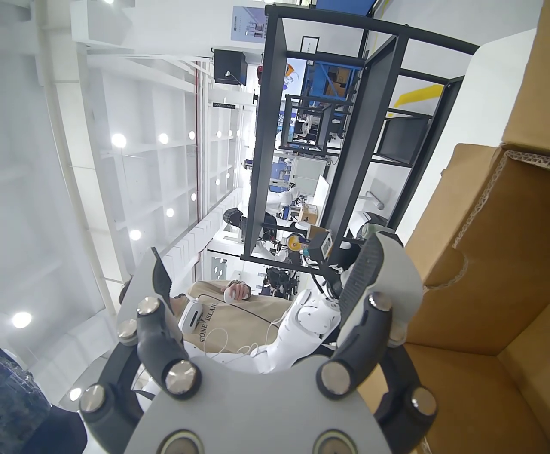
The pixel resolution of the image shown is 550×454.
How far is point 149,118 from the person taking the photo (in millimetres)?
3855

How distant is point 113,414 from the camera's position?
5.9cm

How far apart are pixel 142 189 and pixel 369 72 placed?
4.409 metres

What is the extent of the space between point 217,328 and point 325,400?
2.998 ft

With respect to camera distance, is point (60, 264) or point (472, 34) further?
point (60, 264)

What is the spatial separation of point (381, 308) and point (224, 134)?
6222 mm

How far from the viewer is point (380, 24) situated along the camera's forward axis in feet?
1.586

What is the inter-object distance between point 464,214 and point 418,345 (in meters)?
0.172

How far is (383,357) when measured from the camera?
82 millimetres

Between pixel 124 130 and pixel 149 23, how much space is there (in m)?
1.682

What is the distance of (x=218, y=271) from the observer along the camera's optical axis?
17.298 ft

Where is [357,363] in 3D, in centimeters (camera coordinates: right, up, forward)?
(2.7, -4.1, 6.4)

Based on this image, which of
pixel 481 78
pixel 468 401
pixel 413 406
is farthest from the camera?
pixel 481 78

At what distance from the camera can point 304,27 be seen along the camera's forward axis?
2.955m

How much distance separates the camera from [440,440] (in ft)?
0.542

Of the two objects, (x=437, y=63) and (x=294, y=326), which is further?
(x=437, y=63)

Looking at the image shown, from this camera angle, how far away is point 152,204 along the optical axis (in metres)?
4.291

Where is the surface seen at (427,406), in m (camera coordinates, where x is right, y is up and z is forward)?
(0.051, -0.056, 0.063)

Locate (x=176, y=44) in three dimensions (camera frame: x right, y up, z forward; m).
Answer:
(-1.392, 2.792, 2.852)

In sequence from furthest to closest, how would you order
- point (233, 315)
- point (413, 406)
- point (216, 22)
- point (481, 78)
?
point (216, 22) → point (233, 315) → point (481, 78) → point (413, 406)

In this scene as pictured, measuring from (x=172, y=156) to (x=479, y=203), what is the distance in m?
5.320

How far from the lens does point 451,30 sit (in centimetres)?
119.2

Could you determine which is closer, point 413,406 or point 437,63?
point 413,406
